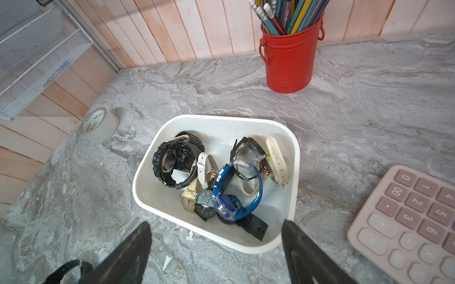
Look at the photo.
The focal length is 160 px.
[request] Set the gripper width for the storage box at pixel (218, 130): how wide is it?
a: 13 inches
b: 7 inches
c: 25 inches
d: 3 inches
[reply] b: 7 inches
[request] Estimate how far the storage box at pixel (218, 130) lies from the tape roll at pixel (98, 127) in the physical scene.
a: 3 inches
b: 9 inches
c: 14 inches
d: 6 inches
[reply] c: 14 inches
